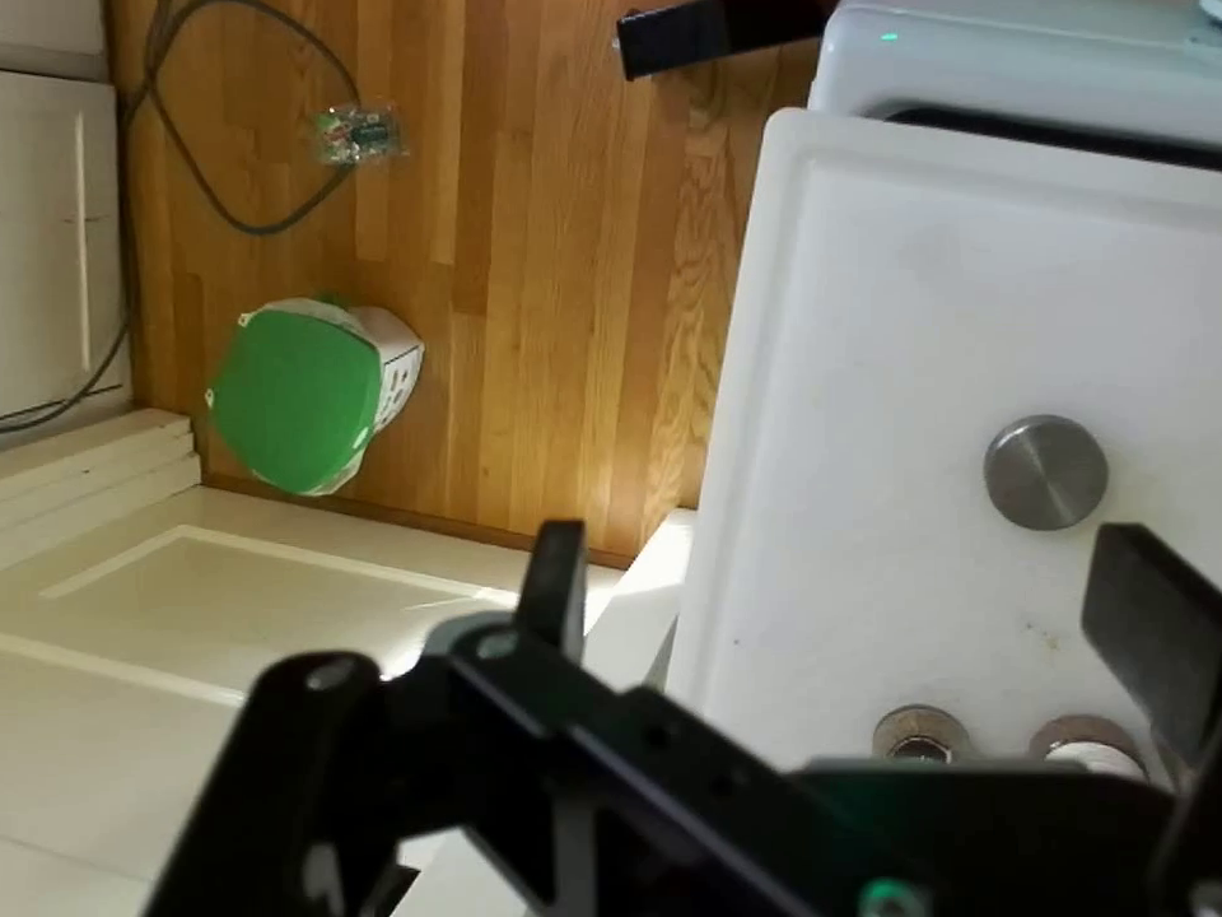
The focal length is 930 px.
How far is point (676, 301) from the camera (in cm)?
136.8
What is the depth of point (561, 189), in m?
1.366
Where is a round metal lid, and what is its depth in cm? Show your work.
Location: (1048, 473)
Opposite edges: (1045, 414), (1045, 531)
Apparent size = 531 − 414 = 117 px
Physical size ≈ 4.6 cm
Distance = focal length × physical size / apparent size = 930 × 4.6 / 117 = 36.6 cm
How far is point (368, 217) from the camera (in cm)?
146.6
